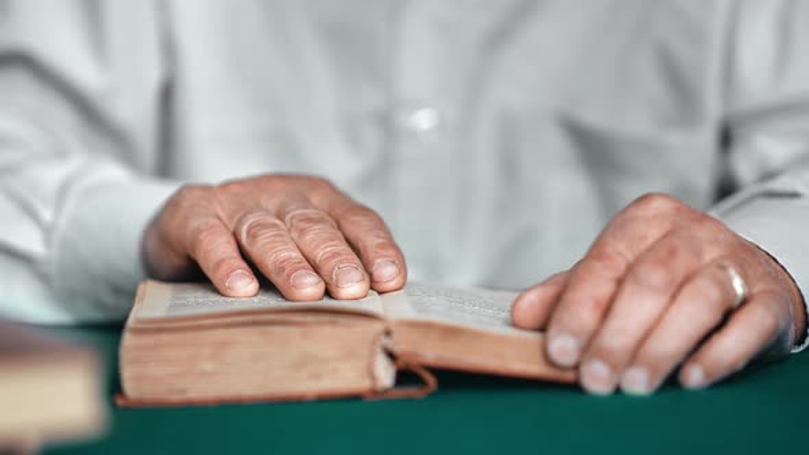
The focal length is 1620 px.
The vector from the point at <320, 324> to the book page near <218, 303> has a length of 0.077 metres.
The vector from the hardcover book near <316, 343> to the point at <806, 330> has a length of 0.293 metres.
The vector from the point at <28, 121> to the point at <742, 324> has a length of 0.627 metres.
